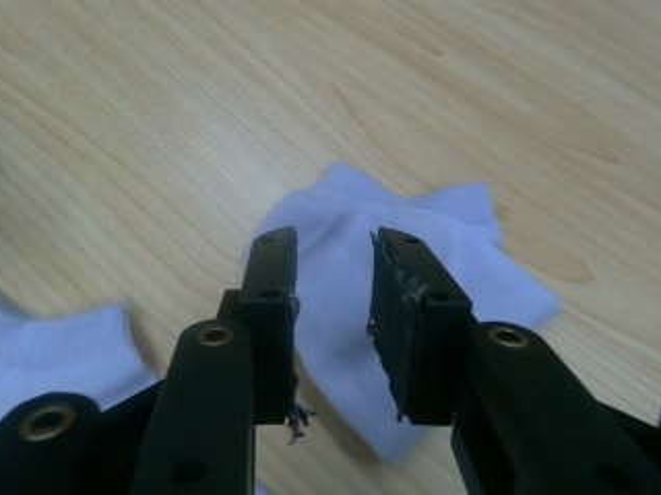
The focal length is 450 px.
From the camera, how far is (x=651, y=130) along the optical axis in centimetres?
23.2

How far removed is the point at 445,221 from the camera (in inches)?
7.30

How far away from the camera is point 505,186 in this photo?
0.682 ft

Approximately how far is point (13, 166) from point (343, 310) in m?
0.155

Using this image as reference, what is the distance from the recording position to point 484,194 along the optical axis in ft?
0.660

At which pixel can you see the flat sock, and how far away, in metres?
[9,361], 0.144 metres

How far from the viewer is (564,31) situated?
255 mm

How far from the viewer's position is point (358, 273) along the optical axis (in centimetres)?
16.4

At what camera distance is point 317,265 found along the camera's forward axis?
0.539ft

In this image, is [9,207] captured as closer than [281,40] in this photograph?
Yes

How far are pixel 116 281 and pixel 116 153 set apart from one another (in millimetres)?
61

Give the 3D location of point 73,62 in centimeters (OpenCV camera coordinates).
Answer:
(-12.6, -9.1, 20.8)

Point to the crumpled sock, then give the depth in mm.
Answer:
(467, 262), 180 mm

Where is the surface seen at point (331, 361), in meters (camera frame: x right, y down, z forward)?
(0.000, 0.038, 0.150)

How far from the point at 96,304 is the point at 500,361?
148mm

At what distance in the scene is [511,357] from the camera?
0.069 metres

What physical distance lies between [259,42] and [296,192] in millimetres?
91

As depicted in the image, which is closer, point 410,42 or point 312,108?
point 312,108
